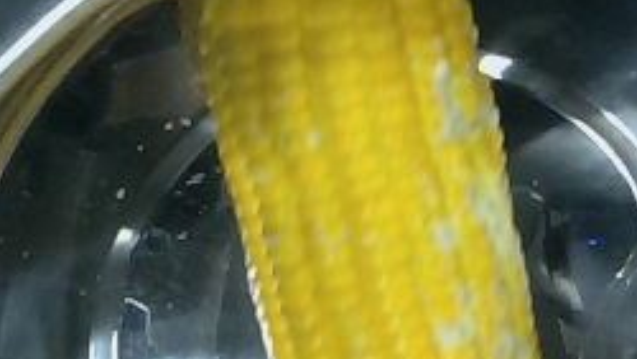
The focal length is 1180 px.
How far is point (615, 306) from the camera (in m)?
0.27
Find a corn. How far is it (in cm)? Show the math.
Pixel: (350, 98)
Opposite edges: (270, 348), (524, 285)
Apparent size = √((524 - 270)² + (348 - 285)²) = 262 px
Actual size ≈ 4.8 cm
Depth = focal length · actual size / apparent size = 1180 · 4.8 / 262 = 21.6 cm
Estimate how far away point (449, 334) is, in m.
0.21
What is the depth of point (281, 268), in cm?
20.5
